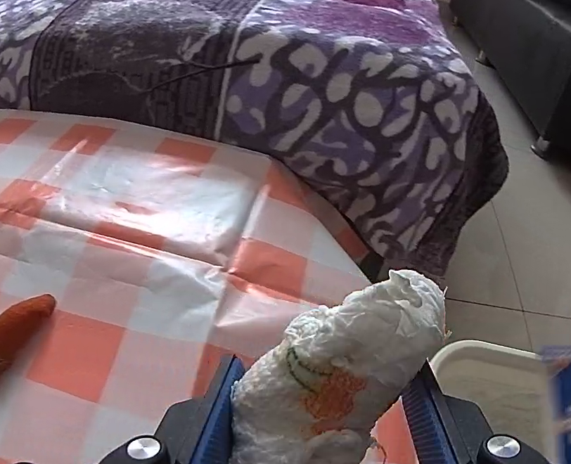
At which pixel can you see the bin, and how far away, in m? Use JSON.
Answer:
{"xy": [472, 364], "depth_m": 0.289}

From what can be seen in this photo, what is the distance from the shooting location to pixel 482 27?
4.997 ft

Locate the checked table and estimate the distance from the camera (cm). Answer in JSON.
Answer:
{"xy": [122, 230], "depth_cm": 32.2}

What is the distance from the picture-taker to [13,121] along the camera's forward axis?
43.4cm

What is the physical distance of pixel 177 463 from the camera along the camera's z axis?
0.236ft

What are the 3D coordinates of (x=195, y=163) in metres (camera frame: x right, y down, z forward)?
(-0.086, -0.065, 0.403)

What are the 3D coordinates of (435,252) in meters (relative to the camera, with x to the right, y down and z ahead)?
(0.181, 0.024, 0.503)

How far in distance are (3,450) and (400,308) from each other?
24.8cm

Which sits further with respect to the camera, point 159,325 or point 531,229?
point 531,229

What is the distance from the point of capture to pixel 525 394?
1.000 feet

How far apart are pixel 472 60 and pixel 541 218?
103.3cm

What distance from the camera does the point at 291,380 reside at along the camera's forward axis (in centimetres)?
9.8

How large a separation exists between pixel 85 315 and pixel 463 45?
196.7 centimetres

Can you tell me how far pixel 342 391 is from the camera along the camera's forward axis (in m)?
0.095

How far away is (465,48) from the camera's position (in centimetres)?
170.8

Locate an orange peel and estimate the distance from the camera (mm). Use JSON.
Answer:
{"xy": [13, 327], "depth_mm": 238}

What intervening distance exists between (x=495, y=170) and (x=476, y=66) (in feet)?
4.338

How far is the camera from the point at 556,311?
66.8 cm

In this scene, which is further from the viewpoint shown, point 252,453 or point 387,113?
point 387,113

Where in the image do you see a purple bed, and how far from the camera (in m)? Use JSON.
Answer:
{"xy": [192, 25], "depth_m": 0.445}

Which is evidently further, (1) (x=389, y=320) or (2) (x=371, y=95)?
(2) (x=371, y=95)
